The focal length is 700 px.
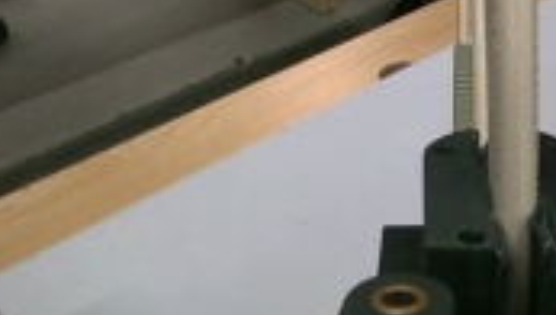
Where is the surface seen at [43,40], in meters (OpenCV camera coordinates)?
(-0.581, -0.301, 1.935)

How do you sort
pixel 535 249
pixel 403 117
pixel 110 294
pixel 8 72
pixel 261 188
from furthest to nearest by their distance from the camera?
pixel 8 72
pixel 403 117
pixel 261 188
pixel 110 294
pixel 535 249

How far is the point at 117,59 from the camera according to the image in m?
1.830

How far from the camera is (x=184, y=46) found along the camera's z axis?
6.059 feet

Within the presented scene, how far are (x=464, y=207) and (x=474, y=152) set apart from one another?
0.076 feet

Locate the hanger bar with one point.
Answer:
(512, 133)

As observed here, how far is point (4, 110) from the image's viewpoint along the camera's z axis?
5.595 ft

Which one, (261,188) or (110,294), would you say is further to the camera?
(261,188)

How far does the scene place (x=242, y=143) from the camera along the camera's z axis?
1.946ft

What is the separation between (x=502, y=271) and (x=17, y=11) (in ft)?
7.069

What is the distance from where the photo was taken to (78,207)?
1.810 feet

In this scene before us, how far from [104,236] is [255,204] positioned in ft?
0.331

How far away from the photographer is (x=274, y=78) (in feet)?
2.165

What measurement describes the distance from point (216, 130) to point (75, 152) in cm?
102.2

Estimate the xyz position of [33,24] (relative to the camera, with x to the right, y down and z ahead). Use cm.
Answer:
(-62.7, -35.4, 200.9)

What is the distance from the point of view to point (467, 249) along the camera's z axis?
0.076 metres

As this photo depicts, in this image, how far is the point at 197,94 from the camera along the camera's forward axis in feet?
5.502

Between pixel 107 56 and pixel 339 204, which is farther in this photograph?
pixel 107 56
